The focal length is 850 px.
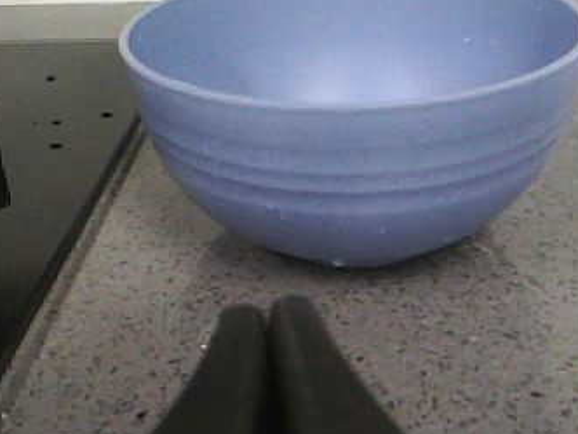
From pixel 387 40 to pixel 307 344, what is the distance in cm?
25.3

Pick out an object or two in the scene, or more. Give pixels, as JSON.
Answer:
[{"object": "light blue bowl", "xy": [357, 105]}]

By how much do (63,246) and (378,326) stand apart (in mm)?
113

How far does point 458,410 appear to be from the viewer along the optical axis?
0.226m

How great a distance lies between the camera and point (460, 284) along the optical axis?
0.272 metres

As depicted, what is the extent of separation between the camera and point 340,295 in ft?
0.887

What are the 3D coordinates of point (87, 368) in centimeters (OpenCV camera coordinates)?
(-5.7, 4.2, 24.4)

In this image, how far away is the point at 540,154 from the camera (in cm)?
24.4

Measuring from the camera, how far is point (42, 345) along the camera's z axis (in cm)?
25.5

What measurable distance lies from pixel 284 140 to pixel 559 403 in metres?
0.097

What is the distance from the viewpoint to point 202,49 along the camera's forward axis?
1.046 ft

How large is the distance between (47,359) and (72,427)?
0.031 meters

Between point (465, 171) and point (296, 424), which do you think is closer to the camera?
point (296, 424)

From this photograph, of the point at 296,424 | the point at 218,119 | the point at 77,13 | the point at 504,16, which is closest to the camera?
the point at 296,424

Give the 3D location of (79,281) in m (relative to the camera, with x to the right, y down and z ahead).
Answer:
(-0.069, 0.021, 0.283)

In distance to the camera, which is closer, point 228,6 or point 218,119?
point 218,119

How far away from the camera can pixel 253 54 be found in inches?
13.08

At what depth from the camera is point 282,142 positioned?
0.219 meters
